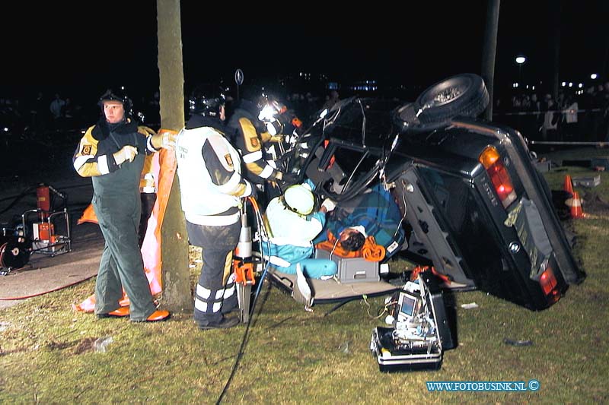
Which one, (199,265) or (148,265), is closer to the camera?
(148,265)

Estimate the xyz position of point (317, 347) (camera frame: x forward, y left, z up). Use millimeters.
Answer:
(4488, -92, -1065)

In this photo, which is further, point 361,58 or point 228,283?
point 361,58

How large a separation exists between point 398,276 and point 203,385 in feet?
8.53

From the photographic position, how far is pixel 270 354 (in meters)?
4.39

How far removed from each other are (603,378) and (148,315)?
338 centimetres

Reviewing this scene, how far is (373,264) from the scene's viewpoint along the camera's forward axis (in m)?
5.72

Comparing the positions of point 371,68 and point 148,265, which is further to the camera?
point 371,68

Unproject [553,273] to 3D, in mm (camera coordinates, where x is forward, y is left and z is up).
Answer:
(4762, -1931, -550)

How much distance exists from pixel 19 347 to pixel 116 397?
1.23 metres

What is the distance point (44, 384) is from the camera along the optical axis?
3998 mm

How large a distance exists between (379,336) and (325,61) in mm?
32599

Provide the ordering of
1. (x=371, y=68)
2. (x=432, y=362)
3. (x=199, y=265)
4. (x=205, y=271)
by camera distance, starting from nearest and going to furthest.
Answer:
(x=432, y=362), (x=205, y=271), (x=199, y=265), (x=371, y=68)

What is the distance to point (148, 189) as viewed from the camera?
5.39 metres

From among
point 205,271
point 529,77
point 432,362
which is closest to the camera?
point 432,362

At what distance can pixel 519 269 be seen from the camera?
178 inches

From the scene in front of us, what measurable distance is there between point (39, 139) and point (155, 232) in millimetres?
12795

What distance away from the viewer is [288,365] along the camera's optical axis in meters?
4.22

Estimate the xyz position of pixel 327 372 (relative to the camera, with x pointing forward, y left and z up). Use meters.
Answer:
(4.09, -0.16, -1.14)

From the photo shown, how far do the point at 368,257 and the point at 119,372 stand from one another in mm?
2464

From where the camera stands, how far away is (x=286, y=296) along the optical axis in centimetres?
554

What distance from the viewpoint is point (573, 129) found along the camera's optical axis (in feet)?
65.1

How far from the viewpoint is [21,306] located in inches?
215
